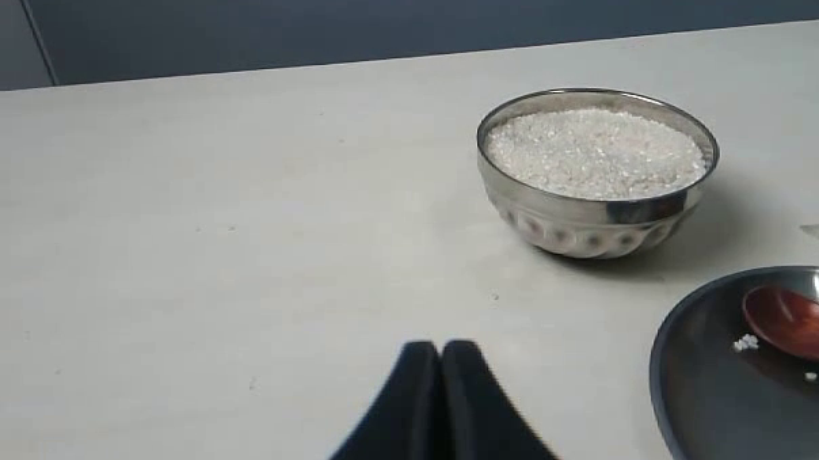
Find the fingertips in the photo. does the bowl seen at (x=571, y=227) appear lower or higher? Higher
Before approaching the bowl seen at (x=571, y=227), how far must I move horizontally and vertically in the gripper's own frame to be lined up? 7.2 centimetres to the right and 5.8 centimetres down
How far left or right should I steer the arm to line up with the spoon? 18.0 centimetres to the right
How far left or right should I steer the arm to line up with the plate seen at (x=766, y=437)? 14.7 centimetres to the right
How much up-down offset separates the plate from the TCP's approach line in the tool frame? 12.6 centimetres down
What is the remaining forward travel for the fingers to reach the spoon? Roughly 20.5 centimetres
